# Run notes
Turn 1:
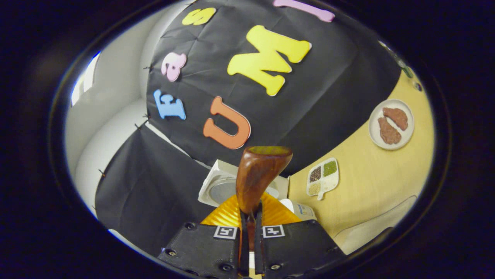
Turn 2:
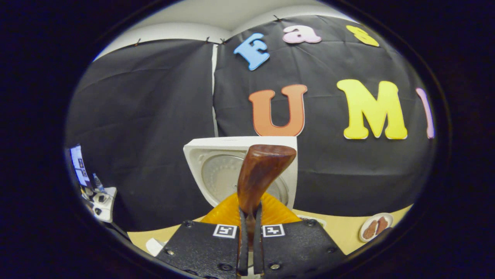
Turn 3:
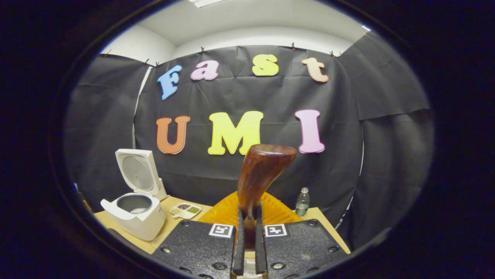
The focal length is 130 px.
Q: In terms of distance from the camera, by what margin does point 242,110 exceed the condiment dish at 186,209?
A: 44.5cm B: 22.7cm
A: B
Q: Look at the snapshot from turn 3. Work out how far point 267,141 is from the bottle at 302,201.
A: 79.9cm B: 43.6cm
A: B
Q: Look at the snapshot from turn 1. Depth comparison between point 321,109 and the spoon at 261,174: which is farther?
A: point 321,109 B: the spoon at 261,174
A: A
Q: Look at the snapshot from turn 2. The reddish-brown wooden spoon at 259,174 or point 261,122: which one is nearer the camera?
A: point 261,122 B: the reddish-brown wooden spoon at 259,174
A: B
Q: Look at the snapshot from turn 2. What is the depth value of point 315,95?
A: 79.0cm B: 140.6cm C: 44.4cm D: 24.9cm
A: C
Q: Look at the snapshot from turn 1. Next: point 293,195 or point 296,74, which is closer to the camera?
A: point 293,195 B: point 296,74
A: B
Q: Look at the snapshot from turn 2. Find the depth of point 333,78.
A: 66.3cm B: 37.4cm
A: B
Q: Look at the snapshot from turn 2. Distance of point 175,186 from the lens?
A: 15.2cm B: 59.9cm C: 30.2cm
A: B
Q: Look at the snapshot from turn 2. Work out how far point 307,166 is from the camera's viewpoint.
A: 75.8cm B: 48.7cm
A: B
